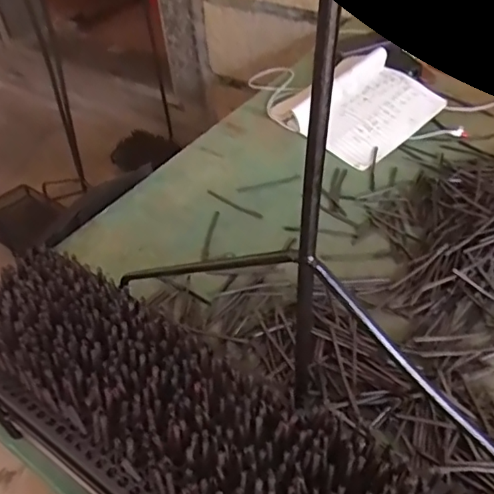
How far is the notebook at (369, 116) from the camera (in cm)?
84.7
